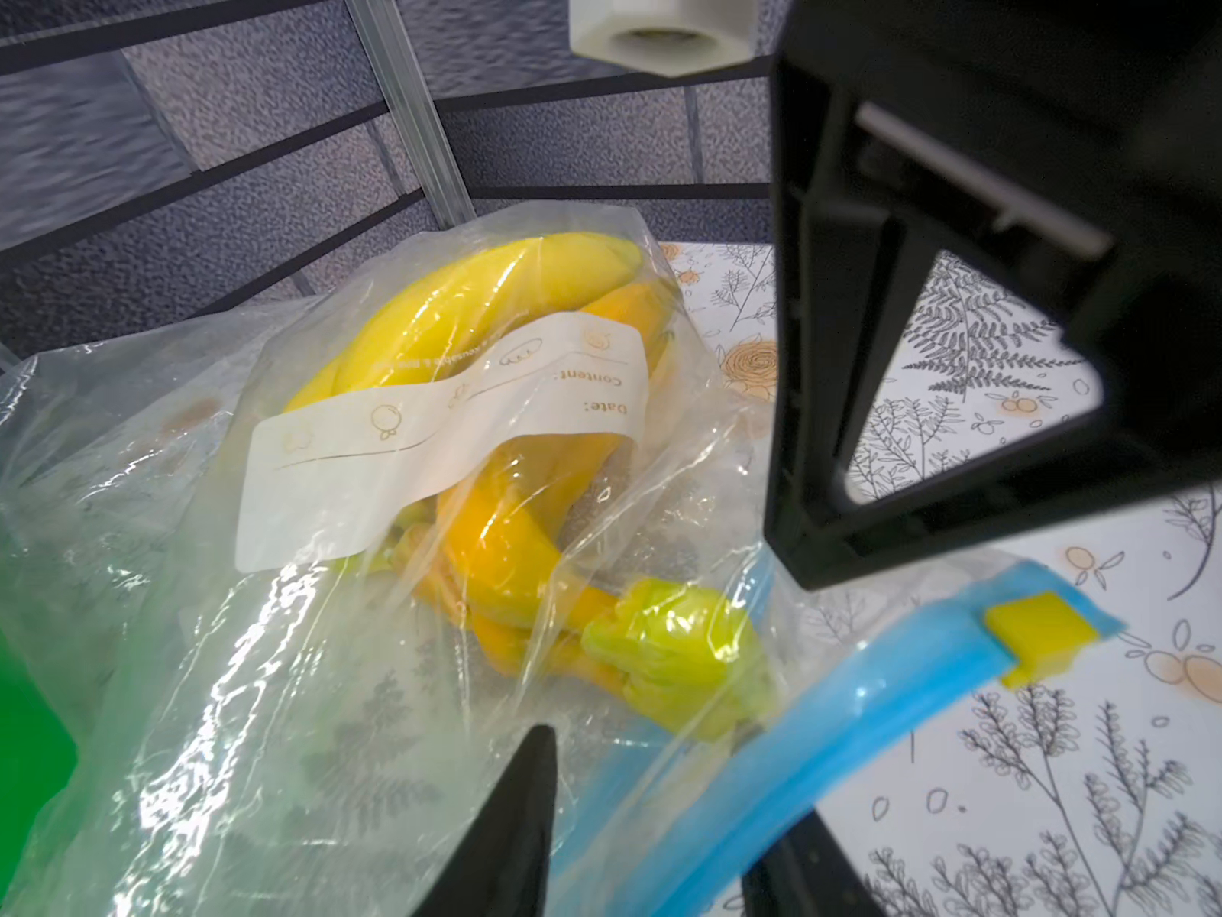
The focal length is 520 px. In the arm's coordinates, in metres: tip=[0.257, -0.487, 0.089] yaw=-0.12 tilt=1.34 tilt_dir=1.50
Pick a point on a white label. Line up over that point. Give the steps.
White label: at (443, 429)
Spot straight below the gripper: (691, 863)
Offset right in the image ≈ -0.058 m
Offset up in the image ≈ 0.086 m
Image right, in the arm's axes = (cos(yaw), sin(yaw)) = (cos(-0.12), sin(-0.12)) = (0.993, -0.120)
Image up, in the arm's axes = (-sin(yaw), cos(yaw)) = (0.120, 0.993)
Move = offset right * image right + offset up * image up = -0.058 * (0.993, -0.120) + 0.086 * (0.120, 0.993) = (-0.047, 0.092) m
Goal = tip + move = (0.257, -0.487) + (-0.047, 0.092) = (0.210, -0.395) m
Length of the move = sqrt((-0.047)^2 + 0.092^2) = 0.103 m
Lined up before moving (within 0.02 m)? 0.103 >= 0.02, so no
